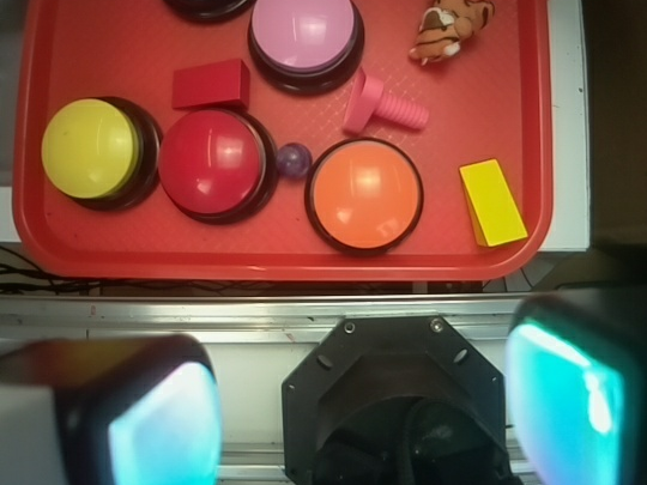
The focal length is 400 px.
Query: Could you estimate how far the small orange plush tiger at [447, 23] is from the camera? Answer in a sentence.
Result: From the lens, the small orange plush tiger at [447, 23] is about 27.6 centimetres away.
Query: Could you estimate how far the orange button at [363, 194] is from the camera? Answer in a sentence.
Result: From the lens, the orange button at [363, 194] is about 28.0 centimetres away.
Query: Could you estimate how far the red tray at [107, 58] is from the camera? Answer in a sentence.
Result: From the lens, the red tray at [107, 58] is about 31.1 centimetres away.
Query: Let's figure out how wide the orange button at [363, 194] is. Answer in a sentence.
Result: The width across the orange button at [363, 194] works out to 8.5 centimetres.
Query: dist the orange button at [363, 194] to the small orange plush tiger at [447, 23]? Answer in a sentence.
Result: distance from the orange button at [363, 194] to the small orange plush tiger at [447, 23] is roughly 13.5 centimetres
